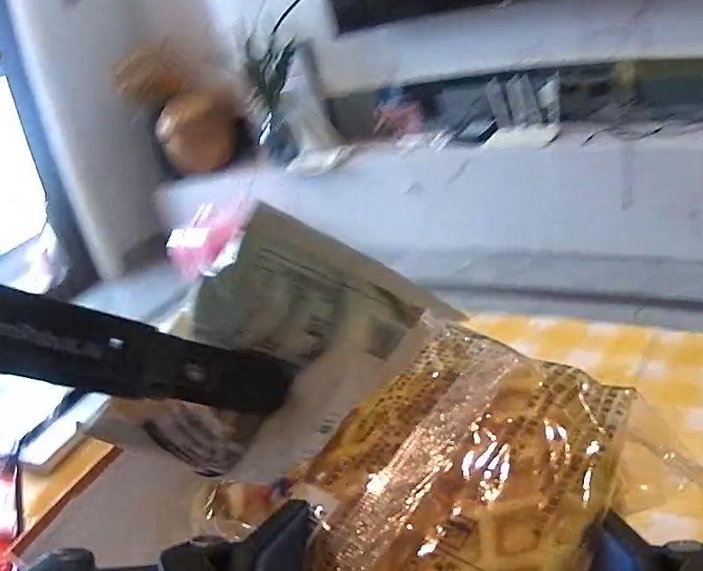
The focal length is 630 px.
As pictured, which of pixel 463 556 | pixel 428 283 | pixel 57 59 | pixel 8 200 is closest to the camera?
pixel 463 556

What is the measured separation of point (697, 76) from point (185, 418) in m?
1.646

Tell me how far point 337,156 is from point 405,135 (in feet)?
0.741

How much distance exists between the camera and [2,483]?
0.558m

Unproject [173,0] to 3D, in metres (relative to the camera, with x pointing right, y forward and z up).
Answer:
(-0.755, 2.370, 1.174)

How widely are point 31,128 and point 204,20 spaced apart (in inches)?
34.89

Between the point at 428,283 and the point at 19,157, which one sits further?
the point at 19,157

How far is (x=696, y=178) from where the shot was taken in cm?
131.5

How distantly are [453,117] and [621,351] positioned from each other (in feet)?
5.018

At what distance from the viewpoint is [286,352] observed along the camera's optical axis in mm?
224

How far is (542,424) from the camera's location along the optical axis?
0.128 m

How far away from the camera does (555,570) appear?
106 mm

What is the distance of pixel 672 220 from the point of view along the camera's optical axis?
1.396 m

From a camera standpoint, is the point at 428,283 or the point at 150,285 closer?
the point at 428,283

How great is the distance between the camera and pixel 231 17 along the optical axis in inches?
88.10

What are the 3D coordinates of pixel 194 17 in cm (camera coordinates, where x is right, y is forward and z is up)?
(-65.0, 234.5, 107.4)

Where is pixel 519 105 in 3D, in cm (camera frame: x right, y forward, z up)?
(45.9, 171.8, 51.8)

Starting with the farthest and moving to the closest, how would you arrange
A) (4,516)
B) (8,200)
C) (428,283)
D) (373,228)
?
(8,200) → (373,228) → (428,283) → (4,516)

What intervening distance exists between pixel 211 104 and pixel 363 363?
7.632 feet

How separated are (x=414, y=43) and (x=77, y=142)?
146.5 centimetres

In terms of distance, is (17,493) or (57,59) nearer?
(17,493)

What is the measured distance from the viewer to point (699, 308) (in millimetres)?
1231

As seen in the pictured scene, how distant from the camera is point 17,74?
2.392m
